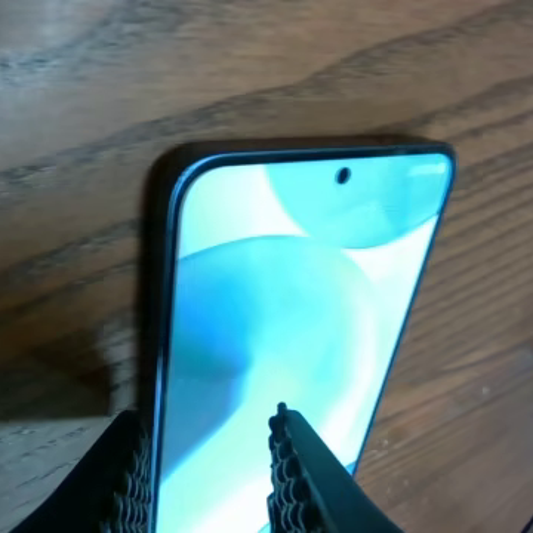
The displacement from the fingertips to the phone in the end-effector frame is 2.0 cm right, 3.8 cm up and 1.8 cm forward.
